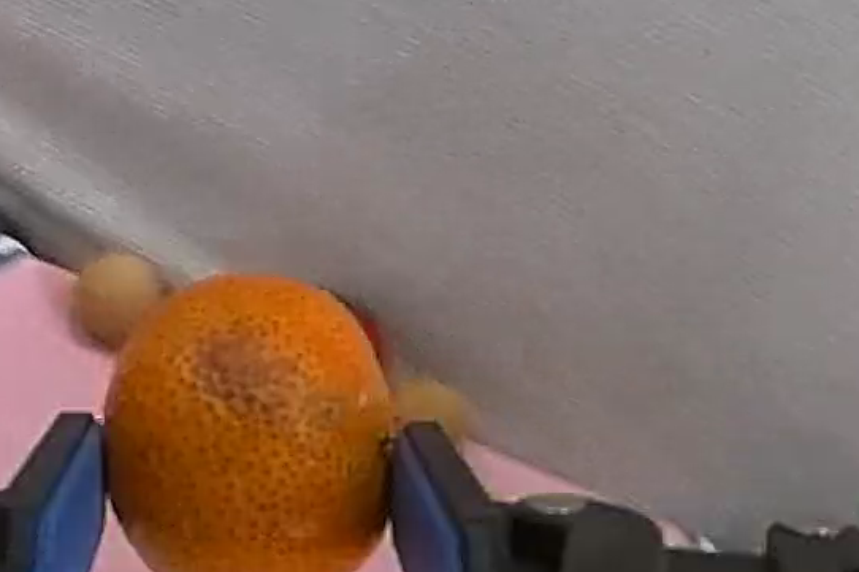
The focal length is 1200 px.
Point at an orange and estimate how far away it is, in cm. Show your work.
Pixel: (248, 417)
Opposite edges: (105, 442), (385, 442)
Size in pixels = 385 − 105 = 280 px
Real size ≈ 3.3 cm
Distance from the camera = focal length × real size ÷ size in pixels = 1200 × 3.3 ÷ 280 = 14.1 cm
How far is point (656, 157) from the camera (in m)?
0.281
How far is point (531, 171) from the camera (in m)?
0.292
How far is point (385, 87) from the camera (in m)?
0.302
